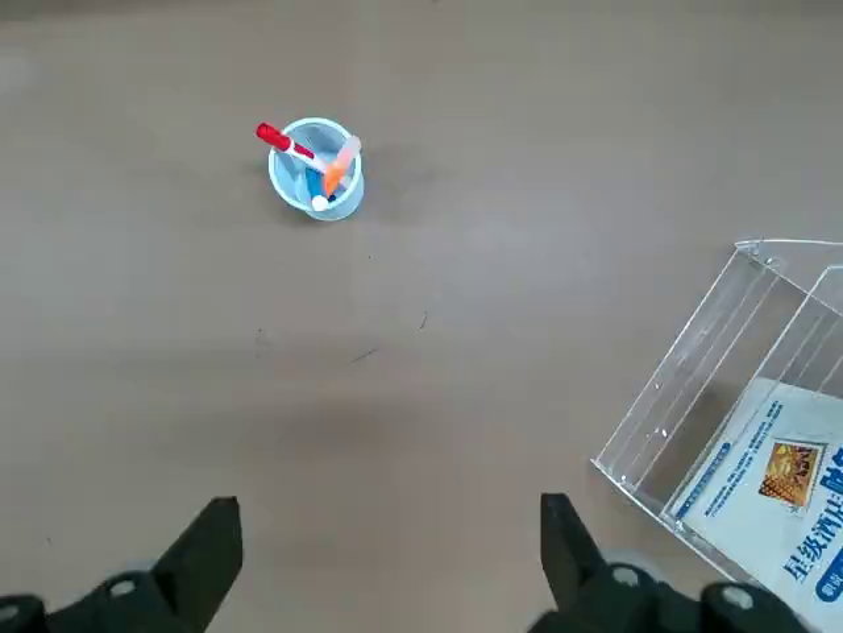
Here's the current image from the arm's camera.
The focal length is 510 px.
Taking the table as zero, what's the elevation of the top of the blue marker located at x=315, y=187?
0.121 meters.
